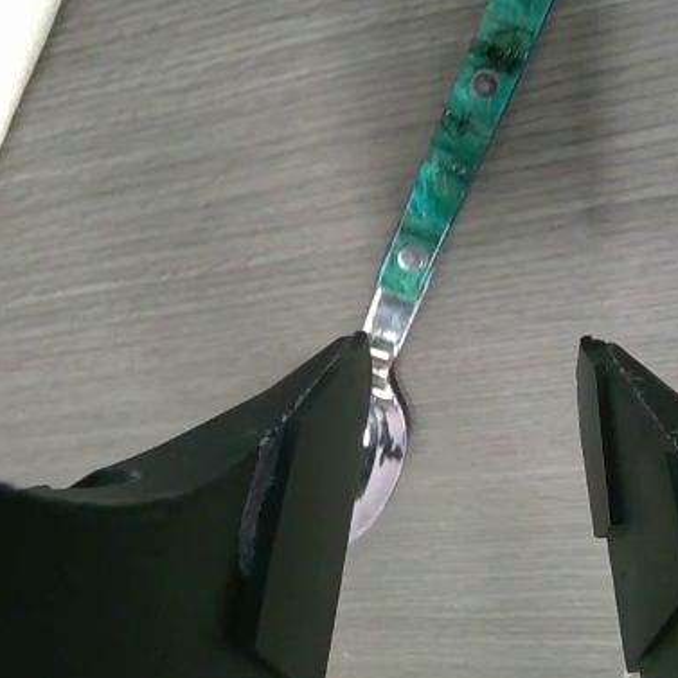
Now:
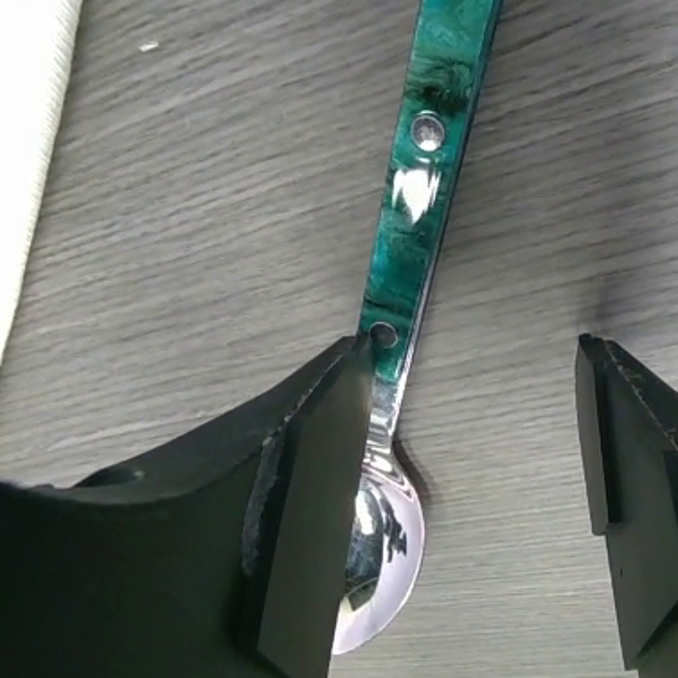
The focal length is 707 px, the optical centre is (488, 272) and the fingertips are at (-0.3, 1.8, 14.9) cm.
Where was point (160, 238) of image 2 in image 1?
[157, 90]
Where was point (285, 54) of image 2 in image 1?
out of view
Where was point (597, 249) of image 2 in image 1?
[559, 135]
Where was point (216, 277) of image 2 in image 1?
[204, 135]
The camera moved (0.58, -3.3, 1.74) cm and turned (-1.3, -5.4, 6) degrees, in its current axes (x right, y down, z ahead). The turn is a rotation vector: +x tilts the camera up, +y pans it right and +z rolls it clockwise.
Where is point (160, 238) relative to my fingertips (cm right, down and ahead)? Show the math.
In image 1: (157, 90)
Lens distortion: small
Corrected for the turn = (157, 90) rotated by (1.3, 5.4, -6) degrees = (216, 111)
Disparity in y = 111 - 238 = -127 px
Pixels from centre = 111 - 272 = -161 px
Depth = (focal length * move down - pixels from centre * move ahead) / disparity = (707 * (-3.3) - (-161) * 1.74) / (-127) = (-2333.1 - (-280.14)) / (-127) = -2052.96 / (-127) = 16.2 cm
Right of the camera = (x - centre x) * depth / focal length = (160 - 488) * 16.2 / 707 = -7.5 cm
Down from the camera = (y - centre y) * depth / focal length = (238 - 272) * 16.2 / 707 = -0.8 cm
From the fingertips = (right, down, depth) - fingertips = (-7.5, -0.8, 16.2) - (-0.3, 1.8, 14.9) = (-7.2, -2.6, 1.3) cm
Between the fingers? no
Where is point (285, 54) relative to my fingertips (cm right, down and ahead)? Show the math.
In image 1: out of view, so can't triangulate
Depth: about 13.3 cm
Right of the camera = (x - centre x) * depth / focal length = (285 - 488) * 13.3 / 707 = -3.8 cm
Down from the camera = (y - centre y) * depth / focal length = (54 - 272) * 13.3 / 707 = -4.1 cm
From the fingertips = (right, down, depth) - fingertips = (-3.8, -4.1, 13.3) - (-0.3, 1.8, 14.9) = (-3.5, -5.9, -1.6) cm
Between the fingers? no
